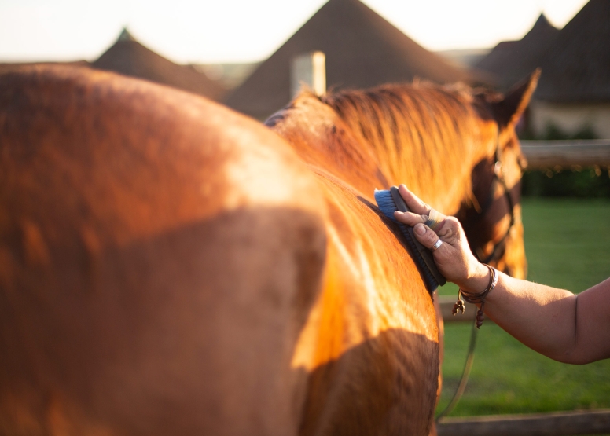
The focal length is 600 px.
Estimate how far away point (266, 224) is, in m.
0.57
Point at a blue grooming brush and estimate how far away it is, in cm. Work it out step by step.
Position in the image: (412, 243)
Endpoints: (384, 191), (438, 286)
Size in the image = sqrt((438 - 384)^2 + (286 - 191)^2) = 109 px
True size: about 15.9 cm
Depth = focal length * true size / size in the image = 600 * 15.9 / 109 = 87.5 cm
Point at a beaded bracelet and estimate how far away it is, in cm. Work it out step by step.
Position in the image: (477, 296)
Endpoints: (454, 314), (497, 269)
Size in the image = sqrt((497 - 454)^2 + (314 - 269)^2) = 62 px
True size: about 9.3 cm
Depth = focal length * true size / size in the image = 600 * 9.3 / 62 = 90.0 cm
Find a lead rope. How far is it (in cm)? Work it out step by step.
Position in the image: (463, 374)
Endpoints: (437, 422), (475, 317)
Size in the image = sqrt((475 - 437)^2 + (422 - 317)^2) = 112 px
True size: about 25.6 cm
Depth = focal length * true size / size in the image = 600 * 25.6 / 112 = 137.1 cm
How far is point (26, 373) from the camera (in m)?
0.53
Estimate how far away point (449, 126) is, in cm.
119.5
